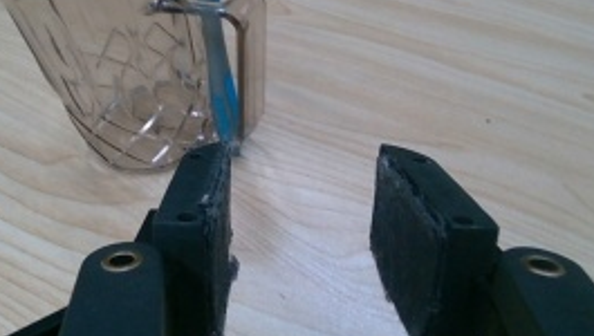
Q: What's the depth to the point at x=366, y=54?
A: approximately 28.2 cm
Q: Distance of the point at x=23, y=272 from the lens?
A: approximately 20.0 cm
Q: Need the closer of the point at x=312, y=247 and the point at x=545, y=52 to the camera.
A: the point at x=312, y=247
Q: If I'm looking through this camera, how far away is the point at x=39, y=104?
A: approximately 27.1 cm
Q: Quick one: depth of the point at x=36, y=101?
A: approximately 27.2 cm
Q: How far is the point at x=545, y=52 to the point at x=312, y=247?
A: approximately 17.6 cm
